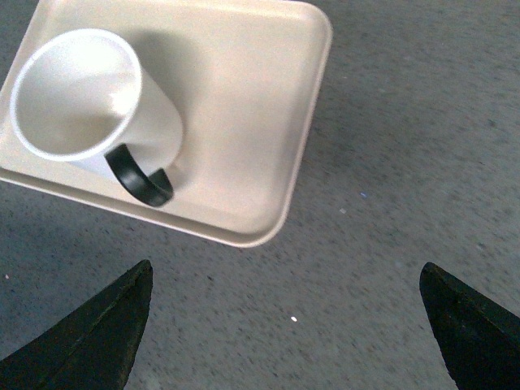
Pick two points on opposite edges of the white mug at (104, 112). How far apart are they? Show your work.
True size: about 7.7 cm
Edge pixels: (81, 166), (133, 50)
Size in the image = sqrt((133 - 81)^2 + (166 - 50)^2) = 127 px
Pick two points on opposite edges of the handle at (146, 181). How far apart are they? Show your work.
True size: about 4.6 cm
Edge pixels: (105, 154), (172, 198)
Size in the image = sqrt((172 - 105)^2 + (198 - 154)^2) = 80 px
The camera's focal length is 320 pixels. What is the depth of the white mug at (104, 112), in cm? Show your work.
Distance = focal length * true size / size in the image = 320 * 7.7 / 127 = 19.4 cm
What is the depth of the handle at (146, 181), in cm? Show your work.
Distance = focal length * true size / size in the image = 320 * 4.6 / 80 = 18.4 cm
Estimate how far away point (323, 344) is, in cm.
21.7
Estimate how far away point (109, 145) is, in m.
0.186
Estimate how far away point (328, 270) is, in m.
0.223
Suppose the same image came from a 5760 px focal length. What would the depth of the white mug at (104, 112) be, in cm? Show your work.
Distance = focal length * true size / size in the image = 5760 * 7.7 / 127 = 349.2 cm
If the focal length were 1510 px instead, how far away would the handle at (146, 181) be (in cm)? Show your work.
Distance = focal length * true size / size in the image = 1510 * 4.6 / 80 = 86.8 cm
